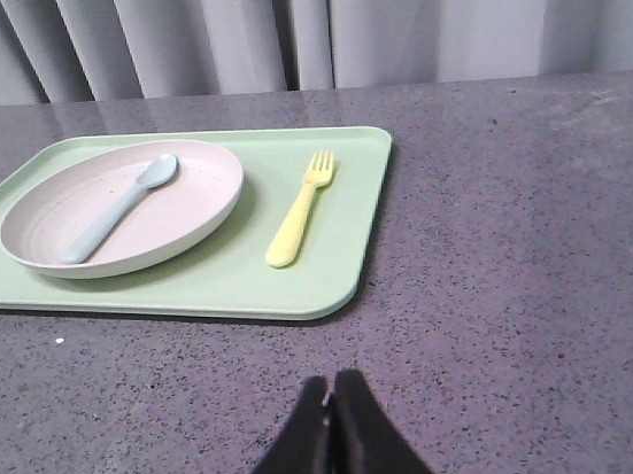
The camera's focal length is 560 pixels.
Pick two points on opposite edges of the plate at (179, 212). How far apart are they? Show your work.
Real span ≈ 19.0 cm
Edges: (5, 250), (243, 171)
Span in pixels = √((243 − 5)² + (250 − 171)²) = 251 px
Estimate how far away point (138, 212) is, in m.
0.484
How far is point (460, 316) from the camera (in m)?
0.347
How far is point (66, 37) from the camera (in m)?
0.751
